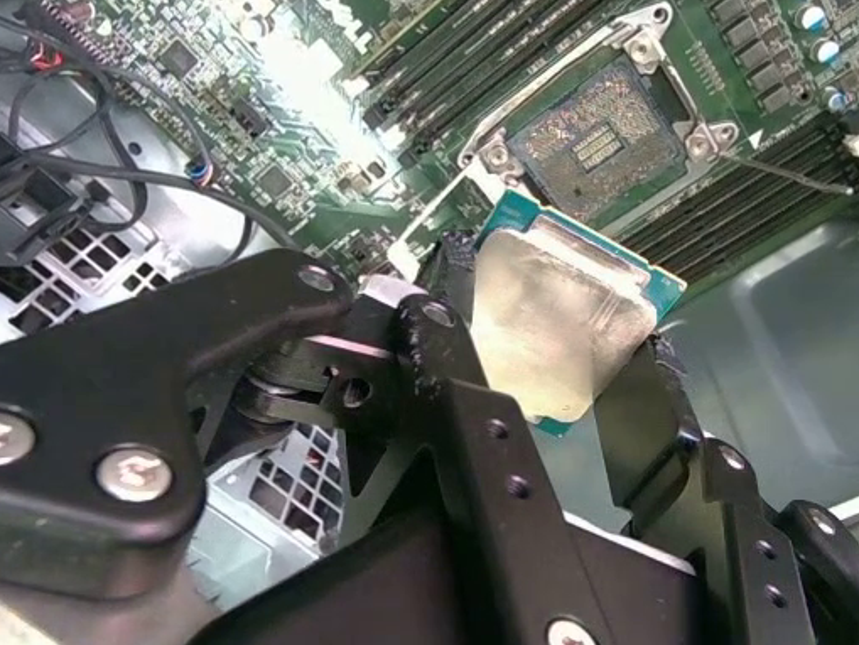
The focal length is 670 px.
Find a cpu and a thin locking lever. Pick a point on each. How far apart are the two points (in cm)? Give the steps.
Cpu: pixel (557, 325), depth ≈ 14.6 cm
Thin locking lever: pixel (787, 173), depth ≈ 28.4 cm
Gap in the image plane ≈ 13.1 cm
Depth gap = 28.4 − 14.6 = 13.8 cm
Total distance = √(gap in the image plane² + depth gap²) = √(13.1² + 13.8²) = 19.0 cm
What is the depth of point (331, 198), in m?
0.299
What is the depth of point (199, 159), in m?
0.279
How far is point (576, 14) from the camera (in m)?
0.253
